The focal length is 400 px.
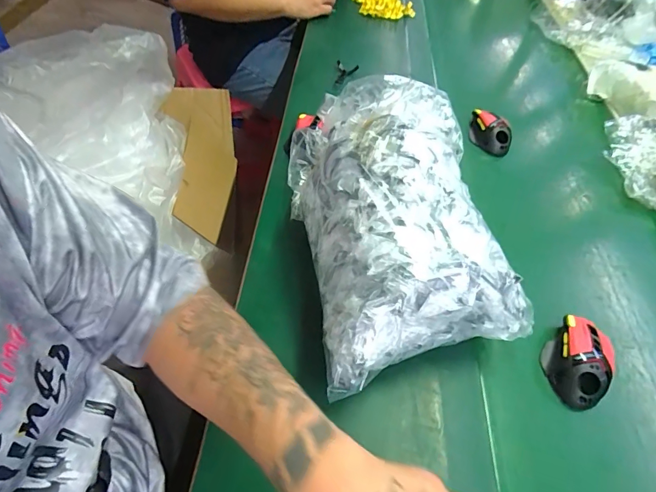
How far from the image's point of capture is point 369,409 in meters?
0.45

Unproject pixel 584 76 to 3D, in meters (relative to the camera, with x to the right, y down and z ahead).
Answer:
(0.671, -0.443, 1.057)

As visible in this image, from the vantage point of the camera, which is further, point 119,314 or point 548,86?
point 548,86

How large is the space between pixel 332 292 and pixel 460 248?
14.5cm

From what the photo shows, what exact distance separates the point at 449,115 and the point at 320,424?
501 millimetres

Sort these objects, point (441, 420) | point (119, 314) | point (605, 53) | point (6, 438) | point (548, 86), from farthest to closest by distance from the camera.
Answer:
1. point (548, 86)
2. point (605, 53)
3. point (441, 420)
4. point (119, 314)
5. point (6, 438)

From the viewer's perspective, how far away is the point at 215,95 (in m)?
1.05

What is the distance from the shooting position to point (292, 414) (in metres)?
0.30

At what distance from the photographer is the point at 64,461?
317 mm

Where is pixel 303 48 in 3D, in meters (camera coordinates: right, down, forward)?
(-0.058, -0.474, 0.969)

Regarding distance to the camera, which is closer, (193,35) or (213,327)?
(213,327)

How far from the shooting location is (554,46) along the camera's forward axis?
1049mm

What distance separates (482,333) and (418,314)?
8.8 centimetres

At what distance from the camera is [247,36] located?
109.3 cm

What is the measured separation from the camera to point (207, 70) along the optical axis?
1131 mm

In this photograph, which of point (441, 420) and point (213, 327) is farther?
point (441, 420)

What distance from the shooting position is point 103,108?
2.474 ft

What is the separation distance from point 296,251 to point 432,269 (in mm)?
219

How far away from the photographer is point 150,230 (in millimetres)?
370

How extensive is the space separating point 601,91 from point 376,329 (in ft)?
2.75

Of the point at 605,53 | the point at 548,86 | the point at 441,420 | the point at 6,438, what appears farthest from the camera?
the point at 548,86

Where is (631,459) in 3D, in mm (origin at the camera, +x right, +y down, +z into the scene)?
(330, 232, 439)

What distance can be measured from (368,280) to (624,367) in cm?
35.9
